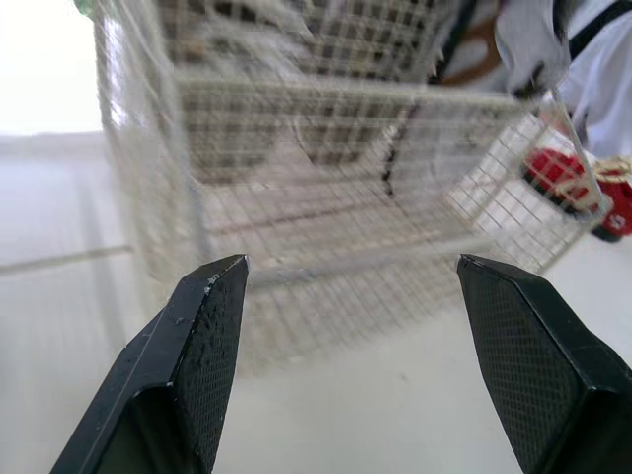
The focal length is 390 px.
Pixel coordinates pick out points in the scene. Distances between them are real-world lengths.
(1) Any idea how far the spot at pixel (x=500, y=278) is from the spot at pixel (x=108, y=204)?
Solution: about 23.7 centimetres
(2) Okay, the spot at pixel (x=5, y=283) versus the spot at pixel (x=118, y=246): which one's closer to the camera?
Solution: the spot at pixel (x=5, y=283)
(3) Of the two, the spot at pixel (x=38, y=272) and the spot at pixel (x=509, y=395), which is closest to the camera?
Solution: the spot at pixel (x=509, y=395)
(4) the depth at the spot at pixel (x=108, y=204)?
Solution: about 24.2 centimetres
(5) Tell me how far it is between the spot at pixel (x=220, y=290) and the spot at pixel (x=118, y=246).
Solution: about 17.5 centimetres
